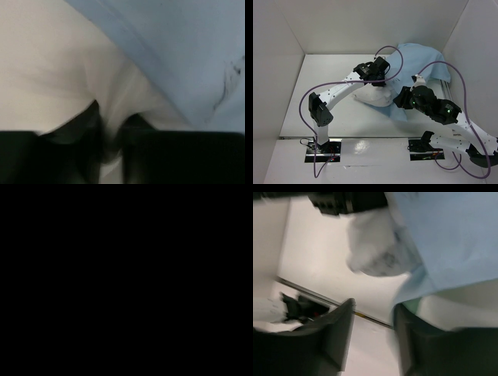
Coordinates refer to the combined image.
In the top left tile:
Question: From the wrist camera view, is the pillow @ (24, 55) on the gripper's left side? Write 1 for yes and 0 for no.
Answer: 1

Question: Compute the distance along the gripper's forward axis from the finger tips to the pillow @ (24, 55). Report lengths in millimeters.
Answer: 9 millimeters

